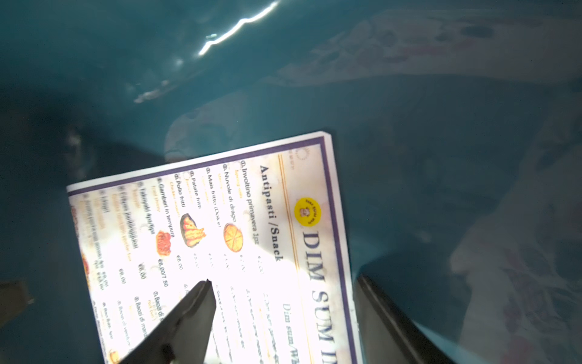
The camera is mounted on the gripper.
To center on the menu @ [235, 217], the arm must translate left.
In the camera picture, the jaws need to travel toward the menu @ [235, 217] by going up.
